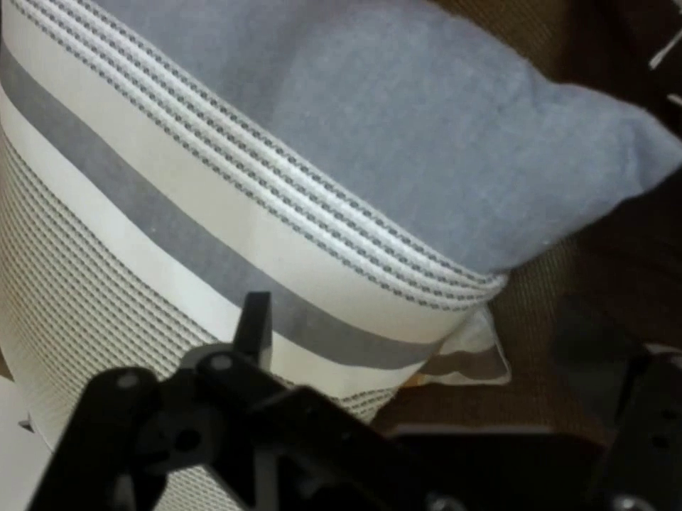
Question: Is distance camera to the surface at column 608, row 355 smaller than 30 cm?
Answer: Yes

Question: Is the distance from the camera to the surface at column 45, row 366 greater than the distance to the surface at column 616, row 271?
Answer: No

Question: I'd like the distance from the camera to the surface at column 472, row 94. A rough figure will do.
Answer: 21 cm

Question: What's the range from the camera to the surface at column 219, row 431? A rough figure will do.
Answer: 11 cm

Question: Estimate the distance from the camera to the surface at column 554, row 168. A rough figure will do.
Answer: 20 cm

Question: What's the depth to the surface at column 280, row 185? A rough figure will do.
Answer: 22 cm

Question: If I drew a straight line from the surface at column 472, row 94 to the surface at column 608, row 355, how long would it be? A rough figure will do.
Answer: 12 cm

